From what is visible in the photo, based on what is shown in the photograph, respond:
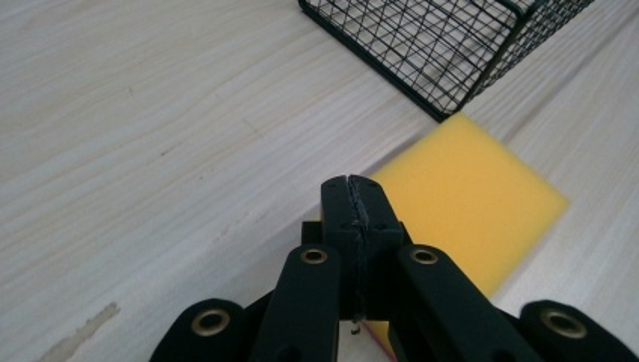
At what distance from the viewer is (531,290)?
0.162 meters

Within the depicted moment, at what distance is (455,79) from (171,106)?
7.42 inches

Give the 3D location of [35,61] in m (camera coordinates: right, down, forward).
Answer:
(-0.177, -0.075, 0.202)

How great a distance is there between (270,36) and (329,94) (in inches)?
2.58

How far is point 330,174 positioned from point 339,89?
0.064 m

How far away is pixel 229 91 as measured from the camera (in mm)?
204

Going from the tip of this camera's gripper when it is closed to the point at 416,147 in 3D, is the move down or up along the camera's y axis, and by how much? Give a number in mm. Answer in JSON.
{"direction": "up", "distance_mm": 24}

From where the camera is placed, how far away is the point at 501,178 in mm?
157

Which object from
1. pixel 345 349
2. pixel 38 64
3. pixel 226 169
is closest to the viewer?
pixel 345 349

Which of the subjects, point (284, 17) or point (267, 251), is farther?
point (284, 17)

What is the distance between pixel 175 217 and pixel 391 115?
139mm

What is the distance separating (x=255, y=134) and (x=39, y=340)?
0.133 metres

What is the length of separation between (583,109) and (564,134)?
0.112 ft

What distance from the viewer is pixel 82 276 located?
146mm

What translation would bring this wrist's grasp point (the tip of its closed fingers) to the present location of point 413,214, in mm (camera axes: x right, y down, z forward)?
(31, 7, 29)

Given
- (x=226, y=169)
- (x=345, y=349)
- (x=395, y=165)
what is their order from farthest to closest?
(x=226, y=169) → (x=395, y=165) → (x=345, y=349)

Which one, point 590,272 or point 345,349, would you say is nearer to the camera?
point 345,349

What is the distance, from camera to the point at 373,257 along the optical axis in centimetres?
7.9

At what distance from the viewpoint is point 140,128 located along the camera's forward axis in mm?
185

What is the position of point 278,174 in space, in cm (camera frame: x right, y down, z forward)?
(-2.3, -0.4, 17.9)

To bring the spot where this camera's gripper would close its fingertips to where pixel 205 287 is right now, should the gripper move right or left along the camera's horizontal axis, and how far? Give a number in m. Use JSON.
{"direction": "left", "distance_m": 0.061}

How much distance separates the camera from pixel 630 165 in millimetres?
207

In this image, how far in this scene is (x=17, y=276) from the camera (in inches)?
5.64

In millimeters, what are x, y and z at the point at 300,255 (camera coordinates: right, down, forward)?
(-4, 16, 72)

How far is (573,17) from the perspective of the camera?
0.277 meters

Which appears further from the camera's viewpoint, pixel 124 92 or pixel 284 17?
pixel 284 17

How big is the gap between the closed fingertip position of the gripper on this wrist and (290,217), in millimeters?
61
